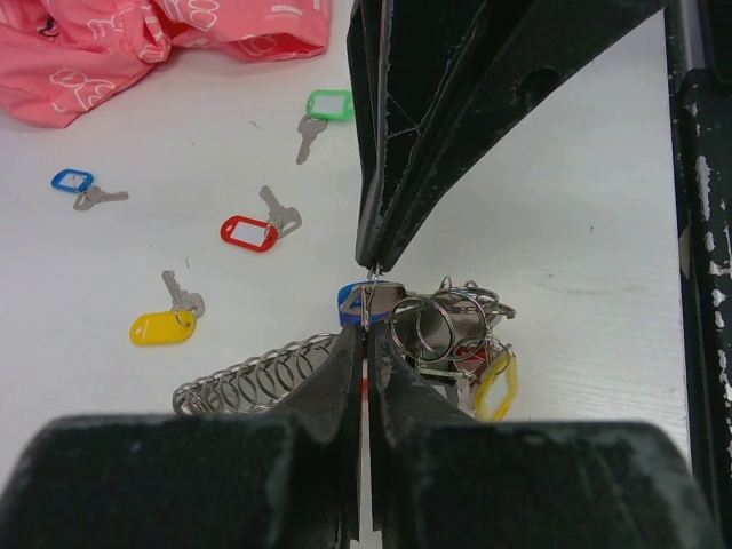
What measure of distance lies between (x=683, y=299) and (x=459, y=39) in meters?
0.211

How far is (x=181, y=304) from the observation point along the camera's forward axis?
0.976 ft

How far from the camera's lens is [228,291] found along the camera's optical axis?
11.73 inches

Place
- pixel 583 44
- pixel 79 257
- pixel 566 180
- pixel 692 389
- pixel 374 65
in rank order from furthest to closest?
1. pixel 79 257
2. pixel 566 180
3. pixel 692 389
4. pixel 374 65
5. pixel 583 44

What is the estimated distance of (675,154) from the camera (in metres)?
0.273

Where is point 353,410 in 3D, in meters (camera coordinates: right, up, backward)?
(-0.003, -0.025, -0.082)

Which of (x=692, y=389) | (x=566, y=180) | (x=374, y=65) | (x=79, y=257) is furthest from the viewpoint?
(x=79, y=257)

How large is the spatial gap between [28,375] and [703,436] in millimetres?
397

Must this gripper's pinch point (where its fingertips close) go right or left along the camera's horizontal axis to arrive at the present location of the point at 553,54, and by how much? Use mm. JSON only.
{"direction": "right", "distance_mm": 37}

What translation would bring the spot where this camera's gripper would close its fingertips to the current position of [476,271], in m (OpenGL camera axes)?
(0.063, 0.020, -0.115)

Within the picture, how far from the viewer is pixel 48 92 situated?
434mm

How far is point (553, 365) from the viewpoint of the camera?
8.96 inches

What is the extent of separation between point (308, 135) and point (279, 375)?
0.794 feet

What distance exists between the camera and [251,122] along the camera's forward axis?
14.96 inches

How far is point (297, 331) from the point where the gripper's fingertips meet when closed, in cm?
13.0

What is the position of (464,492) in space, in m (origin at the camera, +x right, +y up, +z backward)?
(0.006, -0.015, -0.030)

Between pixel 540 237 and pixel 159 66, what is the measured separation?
16.62 inches

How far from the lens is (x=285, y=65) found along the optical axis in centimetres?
41.0

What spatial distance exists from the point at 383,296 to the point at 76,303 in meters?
0.275

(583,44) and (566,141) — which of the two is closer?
(583,44)

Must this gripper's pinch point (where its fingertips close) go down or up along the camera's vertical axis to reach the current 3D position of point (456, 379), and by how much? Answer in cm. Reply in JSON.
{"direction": "down", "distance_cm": 2.3}

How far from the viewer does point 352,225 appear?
0.989ft

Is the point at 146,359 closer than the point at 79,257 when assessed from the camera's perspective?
Yes

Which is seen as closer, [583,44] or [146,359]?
[583,44]

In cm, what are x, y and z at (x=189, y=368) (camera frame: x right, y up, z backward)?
(-11.4, -5.9, -27.5)

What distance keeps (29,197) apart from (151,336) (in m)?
0.230

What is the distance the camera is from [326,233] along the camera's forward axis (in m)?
0.303
